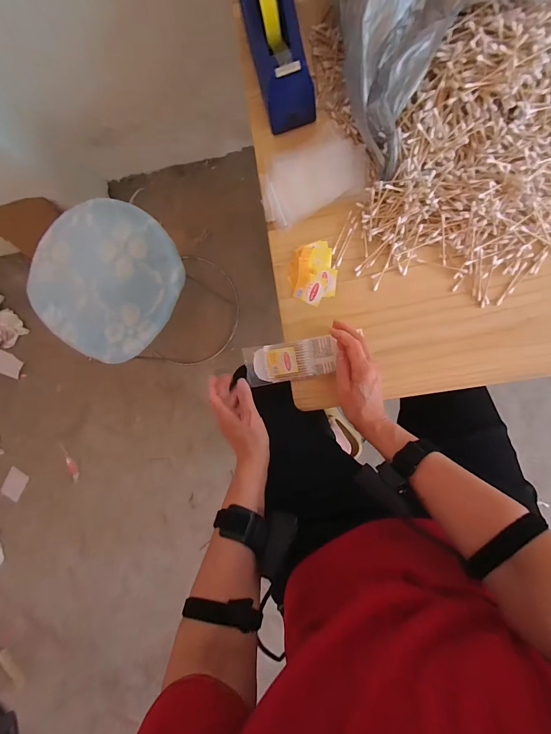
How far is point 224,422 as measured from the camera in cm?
45.2

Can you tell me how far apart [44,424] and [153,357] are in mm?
475

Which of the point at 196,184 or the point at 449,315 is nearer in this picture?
the point at 449,315

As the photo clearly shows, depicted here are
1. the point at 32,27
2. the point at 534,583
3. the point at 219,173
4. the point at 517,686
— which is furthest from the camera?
the point at 219,173

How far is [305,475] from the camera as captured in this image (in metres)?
0.676

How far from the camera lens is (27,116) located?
756 millimetres

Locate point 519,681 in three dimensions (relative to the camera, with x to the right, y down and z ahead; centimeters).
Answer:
(15.1, 19.5, 20.3)

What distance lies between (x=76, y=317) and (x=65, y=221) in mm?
199

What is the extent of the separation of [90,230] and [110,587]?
1131mm

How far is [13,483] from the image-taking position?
1.140 metres

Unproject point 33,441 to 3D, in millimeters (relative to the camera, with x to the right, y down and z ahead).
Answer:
(-839, 260, 1140)

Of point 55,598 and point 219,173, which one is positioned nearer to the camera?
point 219,173

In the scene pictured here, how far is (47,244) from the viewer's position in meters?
0.657

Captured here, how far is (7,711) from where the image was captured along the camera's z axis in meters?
1.191

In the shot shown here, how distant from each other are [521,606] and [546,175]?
0.509 meters

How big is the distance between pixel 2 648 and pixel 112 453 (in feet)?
2.790

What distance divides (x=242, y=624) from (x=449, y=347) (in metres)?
0.436

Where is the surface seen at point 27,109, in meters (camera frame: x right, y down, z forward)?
(-0.566, -0.588, 0.750)

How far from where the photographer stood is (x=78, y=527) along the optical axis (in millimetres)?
1107

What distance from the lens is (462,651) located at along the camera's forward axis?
238 millimetres

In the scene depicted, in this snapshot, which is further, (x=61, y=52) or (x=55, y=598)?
(x=55, y=598)

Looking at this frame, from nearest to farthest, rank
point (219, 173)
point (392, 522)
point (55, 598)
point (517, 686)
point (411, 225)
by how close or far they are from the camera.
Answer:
1. point (517, 686)
2. point (392, 522)
3. point (411, 225)
4. point (219, 173)
5. point (55, 598)

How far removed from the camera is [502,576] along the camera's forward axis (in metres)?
0.281
